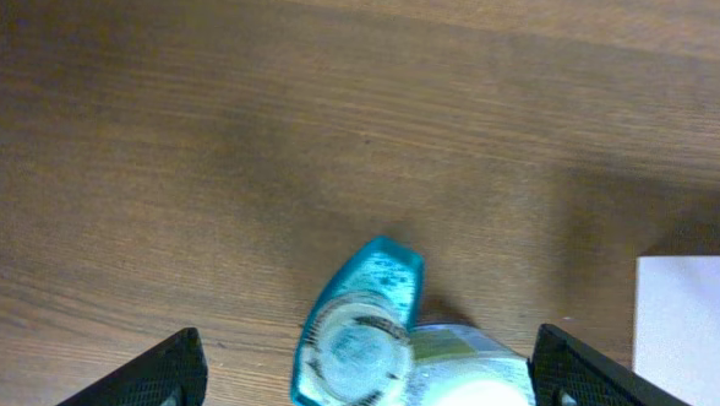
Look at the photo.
Given point 38,364 and point 584,405, return the one farther from the camera. Reply in plain English. Comparing how far point 38,364 and point 584,405 are from the camera, the farther is point 38,364.
Camera distance of point 304,172? Reply in plain English. The distance from the camera to point 304,172 is 29.9 centimeters.
Any idea how far point 525,173 is from point 705,203? Reply in plain English. In the real scene, point 525,173 and point 705,203 are separated by 13.9 centimeters, point to point.
